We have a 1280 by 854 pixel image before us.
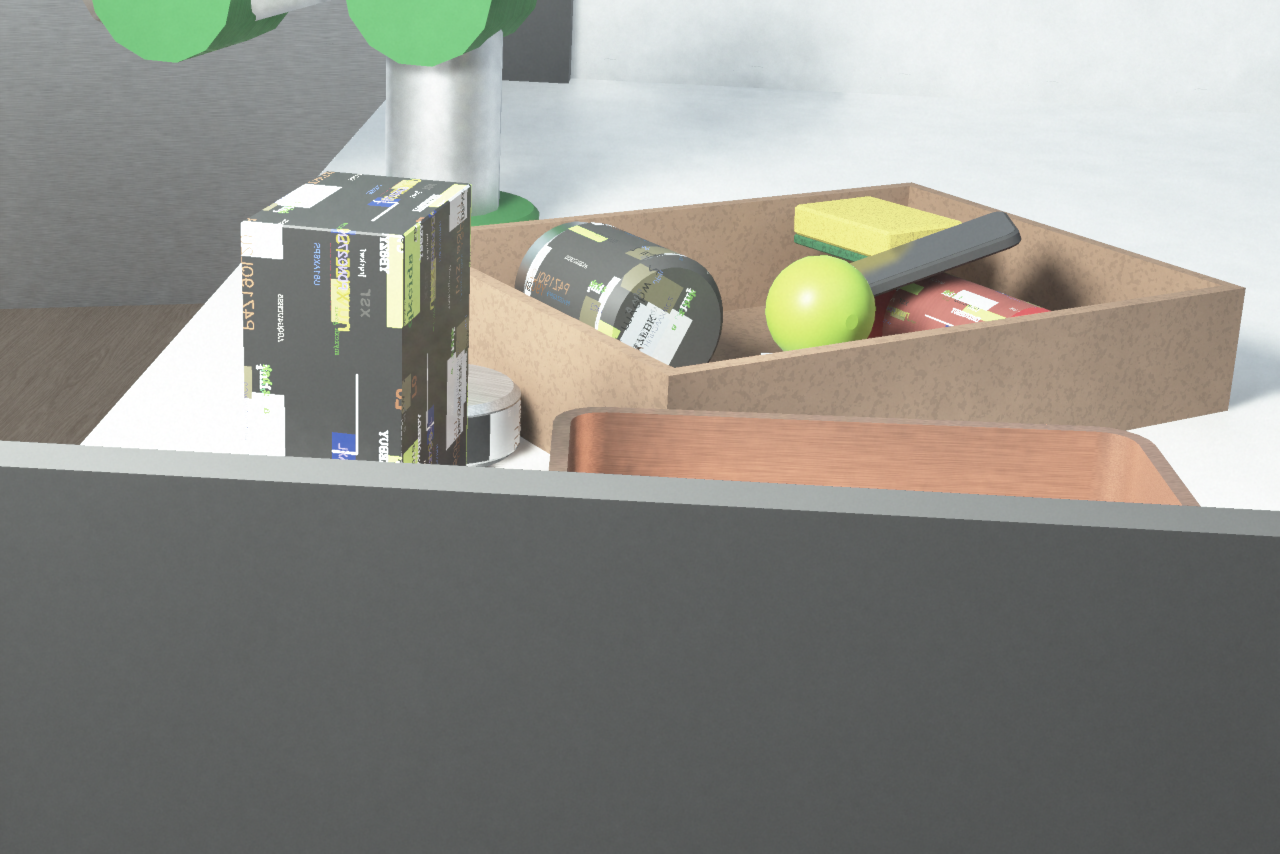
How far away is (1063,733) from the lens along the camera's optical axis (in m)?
0.573

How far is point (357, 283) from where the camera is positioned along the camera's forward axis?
2.558ft

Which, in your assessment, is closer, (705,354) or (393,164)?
(705,354)

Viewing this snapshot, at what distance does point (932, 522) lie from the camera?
0.554 metres

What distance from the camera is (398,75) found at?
140.8 centimetres

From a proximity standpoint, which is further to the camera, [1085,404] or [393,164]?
[393,164]

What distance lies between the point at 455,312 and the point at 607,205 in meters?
0.798

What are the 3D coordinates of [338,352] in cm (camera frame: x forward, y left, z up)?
(79.0, 11.6, 2.9)

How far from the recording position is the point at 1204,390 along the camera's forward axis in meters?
1.190

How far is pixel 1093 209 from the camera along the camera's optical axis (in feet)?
5.611

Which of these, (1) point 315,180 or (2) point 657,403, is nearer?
(1) point 315,180

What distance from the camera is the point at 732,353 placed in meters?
1.261

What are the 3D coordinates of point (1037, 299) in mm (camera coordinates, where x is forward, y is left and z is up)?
(1316, -256, 82)

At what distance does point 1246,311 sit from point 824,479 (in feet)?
1.934

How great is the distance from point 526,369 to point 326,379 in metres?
0.303

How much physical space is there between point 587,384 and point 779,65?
48.44 inches

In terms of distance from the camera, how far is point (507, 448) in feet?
3.495

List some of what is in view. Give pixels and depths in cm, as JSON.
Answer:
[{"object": "sponge", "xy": [862, 226], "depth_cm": 127.2}]
